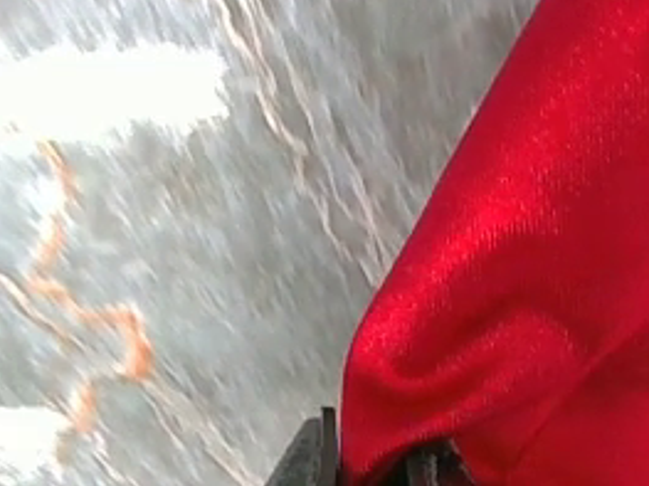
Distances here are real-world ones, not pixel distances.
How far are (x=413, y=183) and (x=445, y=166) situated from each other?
0.01m

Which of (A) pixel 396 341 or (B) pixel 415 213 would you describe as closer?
(A) pixel 396 341

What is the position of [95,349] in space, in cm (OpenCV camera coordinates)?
(-3.8, 1.8, 16.3)

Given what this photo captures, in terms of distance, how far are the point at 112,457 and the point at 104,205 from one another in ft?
0.16

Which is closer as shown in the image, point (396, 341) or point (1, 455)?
point (396, 341)

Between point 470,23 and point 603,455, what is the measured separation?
0.235ft

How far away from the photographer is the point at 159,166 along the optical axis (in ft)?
0.49

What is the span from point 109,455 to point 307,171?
64mm

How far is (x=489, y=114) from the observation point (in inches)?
5.21

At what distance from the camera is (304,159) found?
149 millimetres

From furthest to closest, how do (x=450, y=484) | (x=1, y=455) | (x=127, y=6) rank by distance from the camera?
(x=1, y=455) → (x=127, y=6) → (x=450, y=484)

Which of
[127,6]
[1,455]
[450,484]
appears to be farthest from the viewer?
[1,455]

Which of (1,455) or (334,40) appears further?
(1,455)

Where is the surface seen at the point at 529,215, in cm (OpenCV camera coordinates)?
(2.8, -0.4, 13.1)

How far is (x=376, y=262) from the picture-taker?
15.5 centimetres

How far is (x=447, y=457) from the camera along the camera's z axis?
0.413ft

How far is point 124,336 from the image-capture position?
16.2cm

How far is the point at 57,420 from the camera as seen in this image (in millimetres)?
169

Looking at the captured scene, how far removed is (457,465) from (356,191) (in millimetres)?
47

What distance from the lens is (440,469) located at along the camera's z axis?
12.1cm

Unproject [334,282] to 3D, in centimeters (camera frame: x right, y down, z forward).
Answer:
(0.2, 0.7, 15.7)

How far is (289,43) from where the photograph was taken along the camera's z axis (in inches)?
5.61
